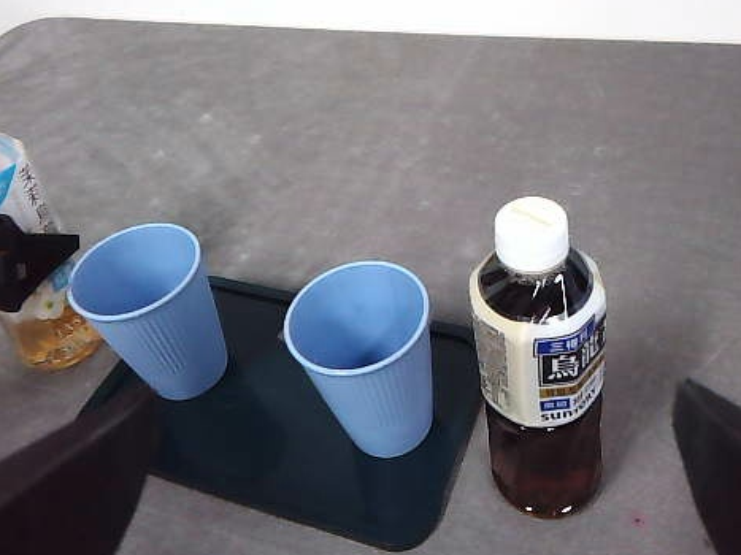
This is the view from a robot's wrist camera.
Are my finger tips less than 4in off from the cap near x=532, y=224? (Y/N)
N
What is the fingertip distance to the bottle near x=538, y=300?
The separation between the fingertips and the bottle near x=538, y=300 measures 7.4in.
How much farther forward along the approach axis is the blue cup near x=140, y=284 than the fingertips?
Measured along the approach axis, the fingertips are short of the blue cup near x=140, y=284 by 13.6in.
How far left/right must the TCP travel to sit in line with the blue cup near x=140, y=284?
Taken left-right from the claw, the blue cup near x=140, y=284 is located 7.5in to the left.
